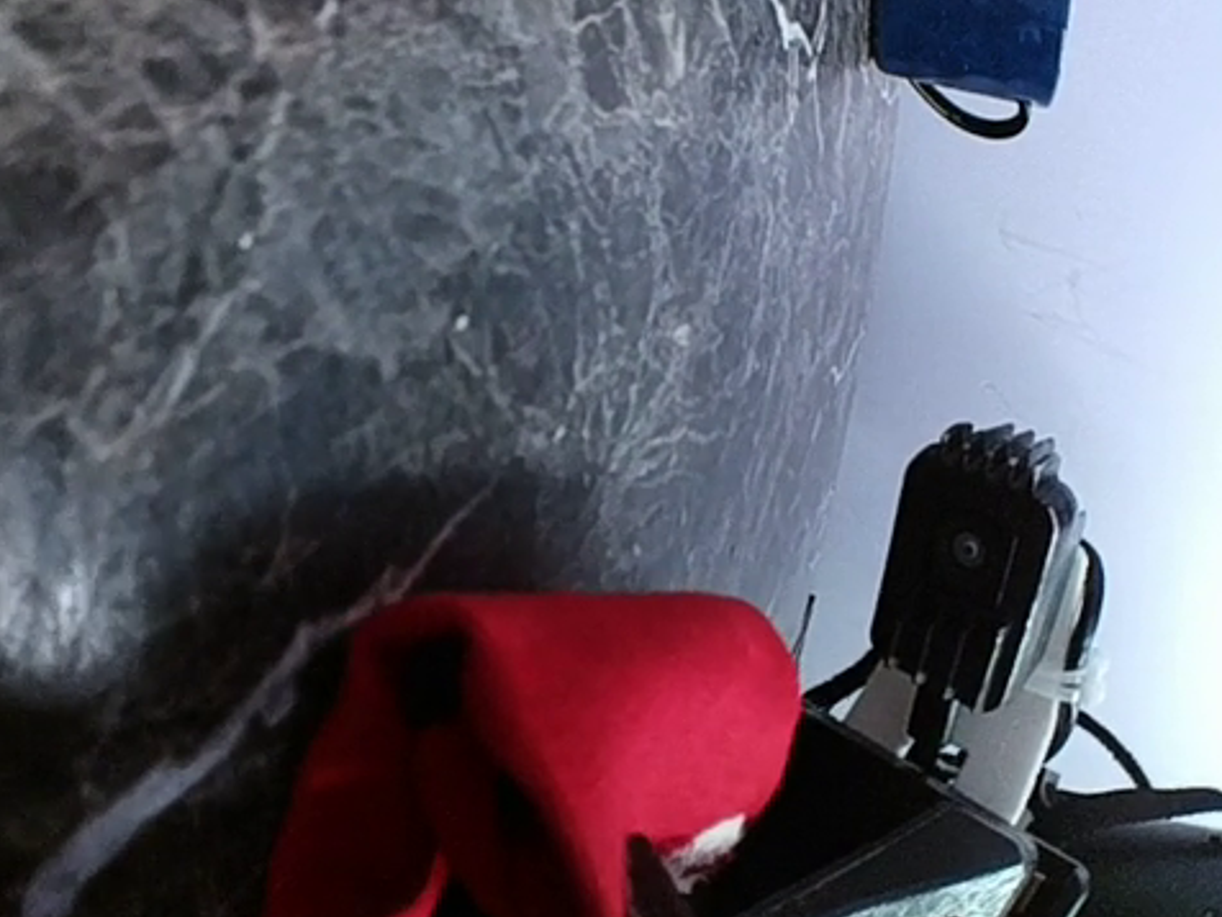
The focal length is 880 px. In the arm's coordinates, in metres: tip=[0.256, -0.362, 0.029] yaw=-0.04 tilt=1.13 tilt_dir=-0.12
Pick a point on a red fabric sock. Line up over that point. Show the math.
Red fabric sock: pixel (517, 733)
Spot straight below the gripper: (413, 806)
Offset right in the image ≈ -0.004 m
Offset up in the image ≈ 0.026 m
Image right, in the arm's axes = (cos(yaw), sin(yaw)) = (cos(-0.04), sin(-0.04)) = (0.999, -0.040)
Image up, in the arm's axes = (-sin(yaw), cos(yaw)) = (0.040, 0.999)
Move = offset right * image right + offset up * image up = -0.004 * (0.999, -0.040) + 0.026 * (0.040, 0.999) = (-0.003, 0.026) m
Goal = tip + move = (0.256, -0.362) + (-0.003, 0.026) = (0.253, -0.336) m
Length of the move = sqrt((-0.003)^2 + 0.026^2) = 0.026 m
Lined up before the move (within 0.02 m)? 0.026 >= 0.02, so no
